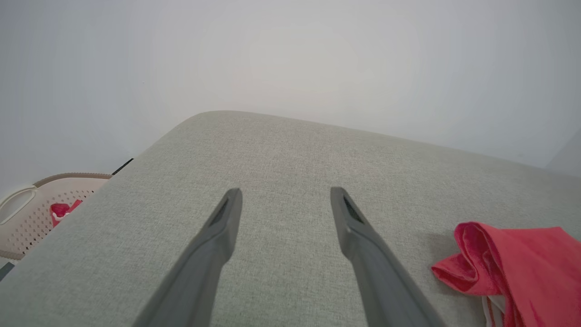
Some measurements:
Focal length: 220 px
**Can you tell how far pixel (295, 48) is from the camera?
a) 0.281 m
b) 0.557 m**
b

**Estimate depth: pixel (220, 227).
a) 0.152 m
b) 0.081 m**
b

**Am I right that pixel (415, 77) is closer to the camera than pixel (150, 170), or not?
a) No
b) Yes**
a

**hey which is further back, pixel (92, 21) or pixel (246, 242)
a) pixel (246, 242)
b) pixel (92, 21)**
b

